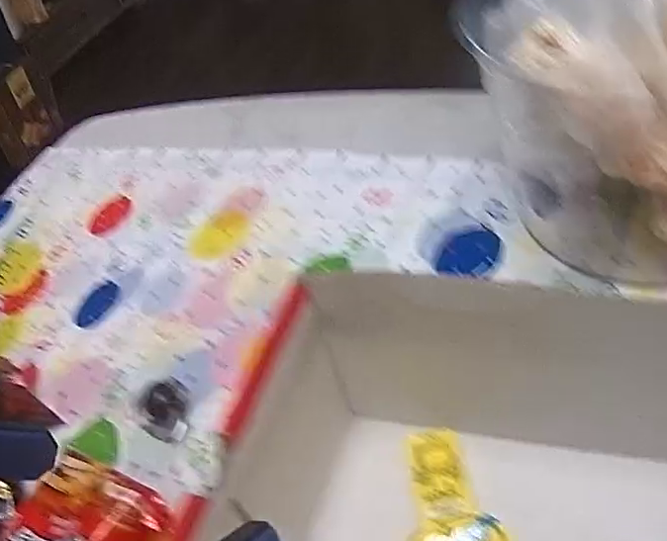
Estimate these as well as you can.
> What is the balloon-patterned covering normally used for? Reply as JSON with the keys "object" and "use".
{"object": "tablecloth", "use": "covering and protecting a table"}
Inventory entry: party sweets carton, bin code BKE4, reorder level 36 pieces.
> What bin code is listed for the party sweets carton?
BKE4
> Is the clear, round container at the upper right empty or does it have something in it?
It has something in it.
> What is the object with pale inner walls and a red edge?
It is a box.
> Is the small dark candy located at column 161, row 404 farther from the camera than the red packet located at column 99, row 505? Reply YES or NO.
YES
